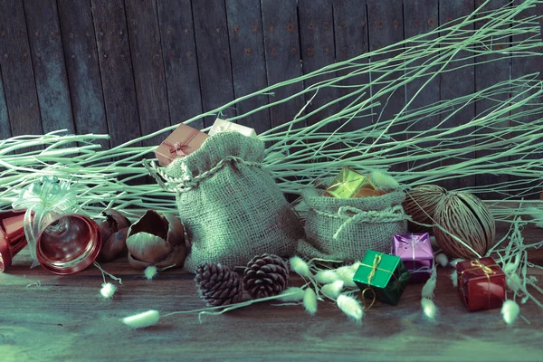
Query: What's the actual width across the red gift box @ (481,284)? Tell me briefly.
Result: The width across the red gift box @ (481,284) works out to 1.6 inches.
Query: In the real world, how wide is the pine cone @ (218,284)? Tell me briefly.
Result: The physical width of the pine cone @ (218,284) comes out to 1.7 inches.
Query: Confirm or deny: the jute sack with twine tie @ (231,203) is wider than 2 inches. Write 1 for yes and 0 for no.
Result: 1
Query: How far does the red gift box @ (481,284) lie from the point of view of this shot? Tell me briefly.
Result: The red gift box @ (481,284) has a depth from the camera of 25.3 inches.
